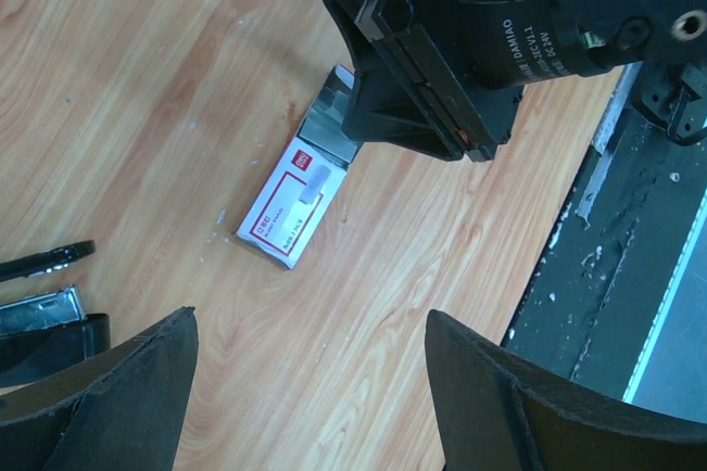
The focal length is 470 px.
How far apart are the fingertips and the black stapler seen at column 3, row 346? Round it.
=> 16 centimeters
